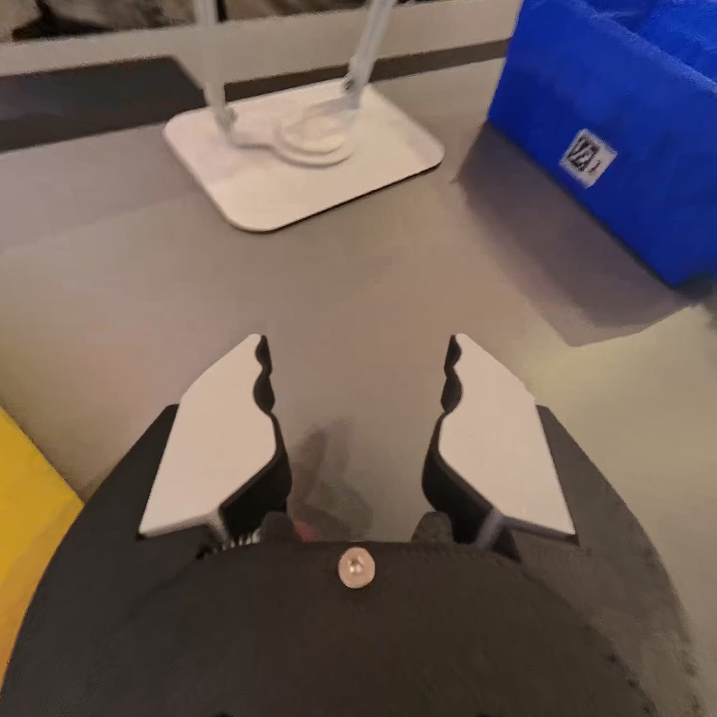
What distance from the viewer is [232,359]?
0.346ft

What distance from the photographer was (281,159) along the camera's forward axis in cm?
26.9

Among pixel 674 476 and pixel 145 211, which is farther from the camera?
pixel 145 211

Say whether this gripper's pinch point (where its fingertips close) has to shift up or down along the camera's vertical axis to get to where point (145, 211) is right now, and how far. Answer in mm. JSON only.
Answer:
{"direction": "up", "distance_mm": 101}

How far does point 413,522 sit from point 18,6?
3.138m

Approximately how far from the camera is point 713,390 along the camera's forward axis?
0.713 feet

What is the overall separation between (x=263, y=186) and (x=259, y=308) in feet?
0.396

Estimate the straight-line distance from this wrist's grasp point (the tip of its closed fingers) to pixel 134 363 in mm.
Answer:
138

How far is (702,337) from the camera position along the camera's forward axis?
0.239 metres

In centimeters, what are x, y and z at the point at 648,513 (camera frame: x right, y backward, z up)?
(16.8, -17.4, -9.0)

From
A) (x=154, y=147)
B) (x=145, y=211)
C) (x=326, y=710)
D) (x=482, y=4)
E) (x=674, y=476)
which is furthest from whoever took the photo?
(x=482, y=4)

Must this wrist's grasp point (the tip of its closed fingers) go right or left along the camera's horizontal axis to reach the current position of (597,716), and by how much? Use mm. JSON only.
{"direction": "right", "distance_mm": 28}

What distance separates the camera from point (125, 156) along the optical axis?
0.253 metres

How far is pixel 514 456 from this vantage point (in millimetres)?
72

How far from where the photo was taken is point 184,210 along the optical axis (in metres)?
0.234

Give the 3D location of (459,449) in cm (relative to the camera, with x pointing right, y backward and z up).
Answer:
(2.5, -7.3, -2.2)

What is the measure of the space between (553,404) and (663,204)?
0.194 m

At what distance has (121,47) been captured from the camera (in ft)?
1.068

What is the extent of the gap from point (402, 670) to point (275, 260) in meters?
0.227

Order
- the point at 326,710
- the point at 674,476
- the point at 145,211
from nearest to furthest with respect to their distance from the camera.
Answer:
the point at 326,710 < the point at 674,476 < the point at 145,211

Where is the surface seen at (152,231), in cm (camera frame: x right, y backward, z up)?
(-15.2, -22.2, 9.4)

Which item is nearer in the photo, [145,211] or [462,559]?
[462,559]

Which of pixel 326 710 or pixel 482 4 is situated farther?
pixel 482 4

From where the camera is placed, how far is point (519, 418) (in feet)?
0.268

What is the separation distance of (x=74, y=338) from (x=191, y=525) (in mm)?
188

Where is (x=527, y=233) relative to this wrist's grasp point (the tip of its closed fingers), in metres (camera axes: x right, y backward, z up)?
(0.151, -0.126, 0.101)

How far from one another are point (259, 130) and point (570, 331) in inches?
12.53
